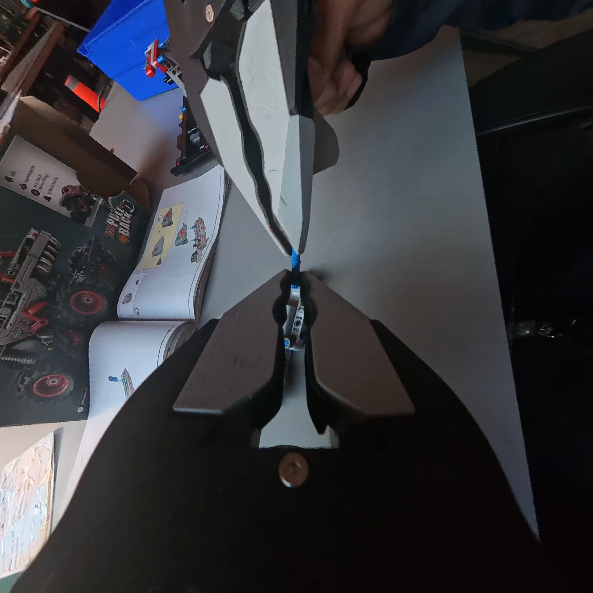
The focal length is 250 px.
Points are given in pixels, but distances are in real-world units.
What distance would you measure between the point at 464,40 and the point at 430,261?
3.761 feet

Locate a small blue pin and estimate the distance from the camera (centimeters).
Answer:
(295,263), 14.3 centimeters

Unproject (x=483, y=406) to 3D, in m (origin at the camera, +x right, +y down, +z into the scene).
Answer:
(0.099, 0.059, 0.132)

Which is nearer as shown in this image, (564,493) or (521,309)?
(564,493)

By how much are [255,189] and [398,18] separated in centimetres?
16.8

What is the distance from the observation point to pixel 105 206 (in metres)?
0.298

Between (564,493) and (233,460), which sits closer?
(233,460)

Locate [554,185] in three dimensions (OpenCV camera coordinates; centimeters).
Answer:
(26.2, -11.3, 25.2)

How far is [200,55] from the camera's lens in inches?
5.12

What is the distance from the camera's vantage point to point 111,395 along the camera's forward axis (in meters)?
0.245

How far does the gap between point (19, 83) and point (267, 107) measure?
2.115 metres

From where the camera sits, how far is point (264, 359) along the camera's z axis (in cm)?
7.9

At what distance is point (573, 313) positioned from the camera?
0.174 m

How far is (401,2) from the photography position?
0.161 meters

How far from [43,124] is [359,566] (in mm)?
429

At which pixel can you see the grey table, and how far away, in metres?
[401,224], 0.184 metres

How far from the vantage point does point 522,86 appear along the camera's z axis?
0.817ft

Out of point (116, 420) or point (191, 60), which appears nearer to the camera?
point (116, 420)

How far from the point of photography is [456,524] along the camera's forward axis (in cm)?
4.3

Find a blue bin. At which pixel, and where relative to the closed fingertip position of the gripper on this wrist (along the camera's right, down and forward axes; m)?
(128,48), offset (-0.271, -0.386, 0.250)
